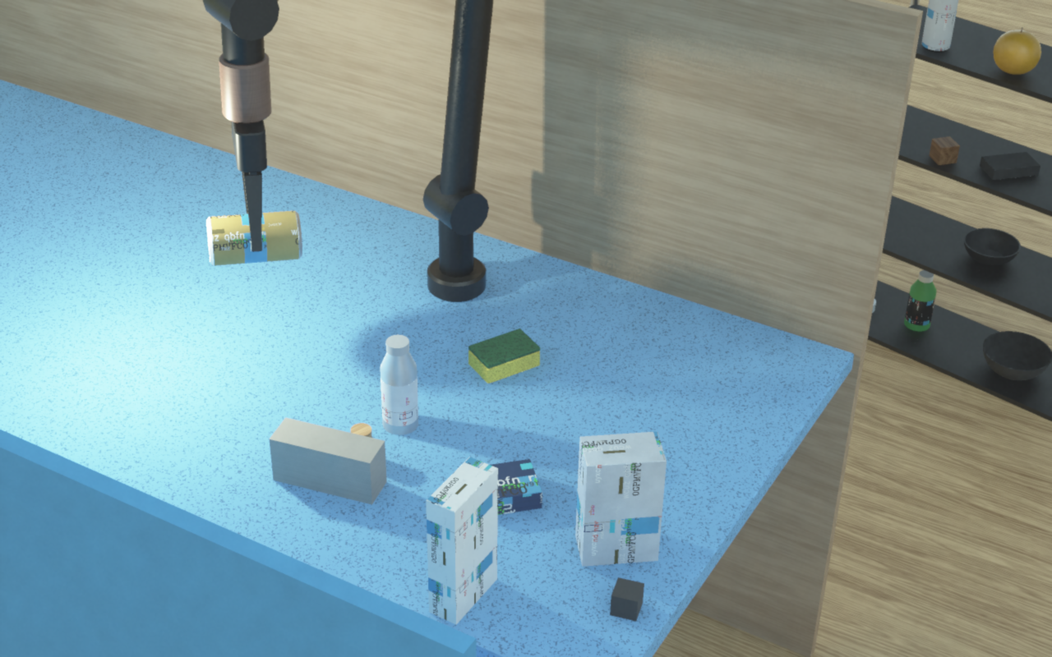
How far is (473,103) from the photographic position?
7.342ft

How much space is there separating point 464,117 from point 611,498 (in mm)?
643

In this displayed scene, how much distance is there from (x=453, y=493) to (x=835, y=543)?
1.29 m

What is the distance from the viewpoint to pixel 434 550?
180.7 centimetres

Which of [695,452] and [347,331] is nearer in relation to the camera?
[695,452]

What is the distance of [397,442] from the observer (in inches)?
83.69

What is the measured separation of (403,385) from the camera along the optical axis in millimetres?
2092

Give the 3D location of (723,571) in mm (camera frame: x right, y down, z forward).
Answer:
(328, 403, 2659)

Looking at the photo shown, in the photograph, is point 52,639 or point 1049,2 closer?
point 52,639

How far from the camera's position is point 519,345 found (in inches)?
88.73

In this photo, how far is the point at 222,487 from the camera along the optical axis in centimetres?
204.6

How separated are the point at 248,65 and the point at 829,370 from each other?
35.80 inches

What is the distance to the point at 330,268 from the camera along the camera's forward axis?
2468mm

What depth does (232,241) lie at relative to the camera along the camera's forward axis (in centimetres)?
212.1

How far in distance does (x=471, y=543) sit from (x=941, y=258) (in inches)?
68.28

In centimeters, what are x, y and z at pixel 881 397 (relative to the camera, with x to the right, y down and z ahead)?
(71.9, 13.9, 324.4)
